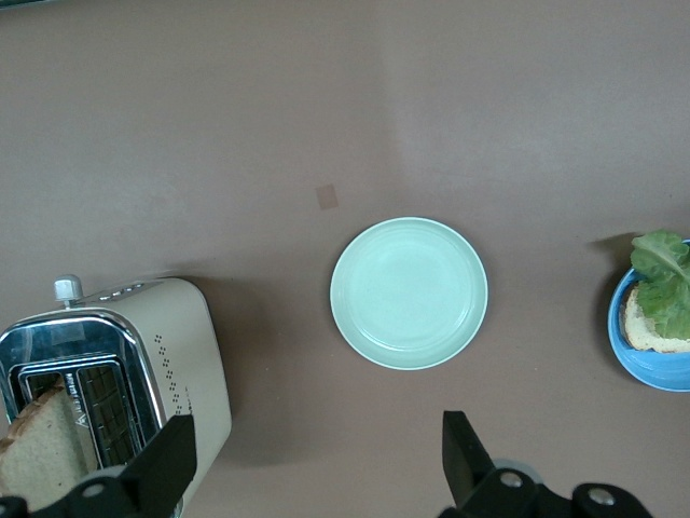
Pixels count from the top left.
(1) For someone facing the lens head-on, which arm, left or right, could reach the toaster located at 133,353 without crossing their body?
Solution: right
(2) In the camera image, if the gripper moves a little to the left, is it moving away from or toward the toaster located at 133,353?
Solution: toward
